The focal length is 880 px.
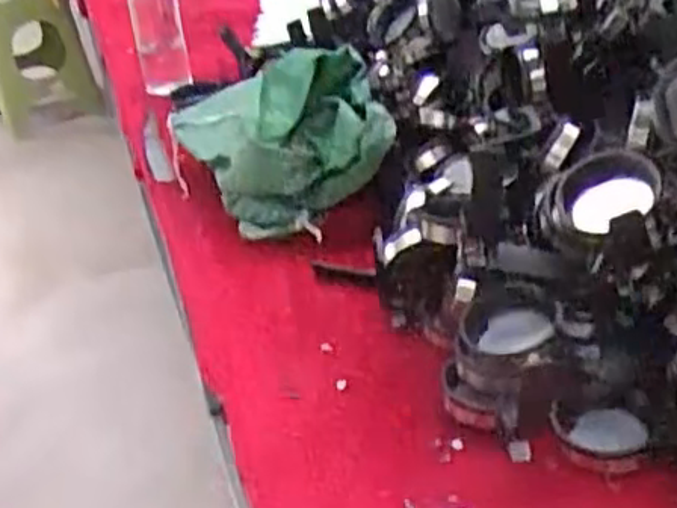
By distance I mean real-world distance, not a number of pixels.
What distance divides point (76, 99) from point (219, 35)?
1744mm

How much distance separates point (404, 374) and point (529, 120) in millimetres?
248

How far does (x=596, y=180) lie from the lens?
0.64 metres

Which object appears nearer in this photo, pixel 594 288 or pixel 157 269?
pixel 594 288

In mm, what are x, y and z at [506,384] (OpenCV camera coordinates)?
(116, 90, 600)

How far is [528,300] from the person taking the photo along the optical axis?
0.63 meters

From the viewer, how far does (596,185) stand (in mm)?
633

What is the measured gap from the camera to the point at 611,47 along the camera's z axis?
0.69m

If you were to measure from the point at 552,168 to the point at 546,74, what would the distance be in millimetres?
95

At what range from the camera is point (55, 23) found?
2.74 meters

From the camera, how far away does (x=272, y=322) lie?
2.545ft

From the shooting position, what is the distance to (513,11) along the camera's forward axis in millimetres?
777

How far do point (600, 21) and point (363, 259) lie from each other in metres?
0.28

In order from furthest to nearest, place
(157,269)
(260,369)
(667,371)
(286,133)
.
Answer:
(157,269) > (286,133) > (260,369) > (667,371)

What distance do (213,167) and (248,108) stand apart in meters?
0.07

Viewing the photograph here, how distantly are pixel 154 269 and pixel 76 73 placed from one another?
89.6 centimetres

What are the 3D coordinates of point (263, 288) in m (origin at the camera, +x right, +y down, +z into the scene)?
(-0.069, 0.031, 0.807)

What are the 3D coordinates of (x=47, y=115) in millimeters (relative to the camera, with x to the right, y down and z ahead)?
(-919, -437, 2764)

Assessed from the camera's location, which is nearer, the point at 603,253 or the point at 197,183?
the point at 603,253

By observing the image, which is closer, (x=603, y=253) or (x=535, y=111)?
(x=603, y=253)

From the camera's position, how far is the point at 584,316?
0.58 meters

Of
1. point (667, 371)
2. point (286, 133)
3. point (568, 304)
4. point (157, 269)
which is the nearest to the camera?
point (667, 371)

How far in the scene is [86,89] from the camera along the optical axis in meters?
2.81
